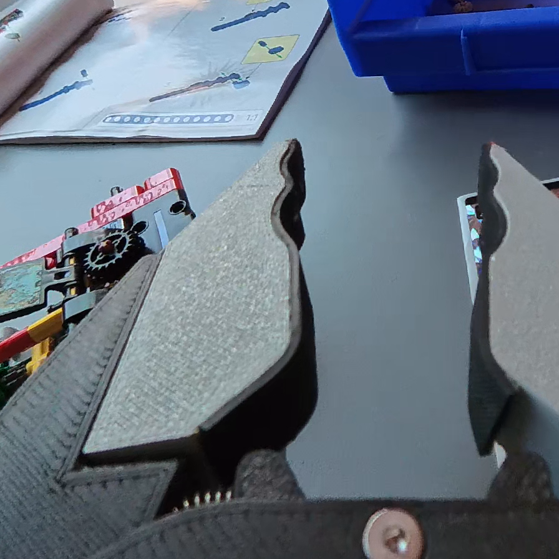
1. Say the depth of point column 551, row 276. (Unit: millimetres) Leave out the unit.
81
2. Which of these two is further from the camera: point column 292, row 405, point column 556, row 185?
point column 556, row 185
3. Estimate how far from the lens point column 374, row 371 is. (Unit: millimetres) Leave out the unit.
190
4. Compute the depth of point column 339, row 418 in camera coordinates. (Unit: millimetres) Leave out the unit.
187
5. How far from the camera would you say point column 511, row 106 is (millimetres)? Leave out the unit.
231
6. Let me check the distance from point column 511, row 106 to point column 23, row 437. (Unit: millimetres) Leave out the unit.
241
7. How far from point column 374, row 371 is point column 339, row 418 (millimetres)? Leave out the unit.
20
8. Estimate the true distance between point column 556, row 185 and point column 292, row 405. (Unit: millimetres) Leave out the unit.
176
